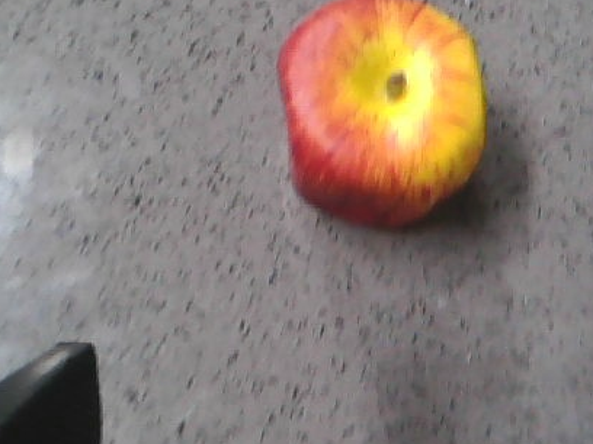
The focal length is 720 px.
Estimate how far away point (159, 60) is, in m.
0.271
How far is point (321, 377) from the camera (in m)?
0.250
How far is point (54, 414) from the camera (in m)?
0.096
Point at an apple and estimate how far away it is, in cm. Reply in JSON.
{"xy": [382, 86], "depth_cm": 21.4}
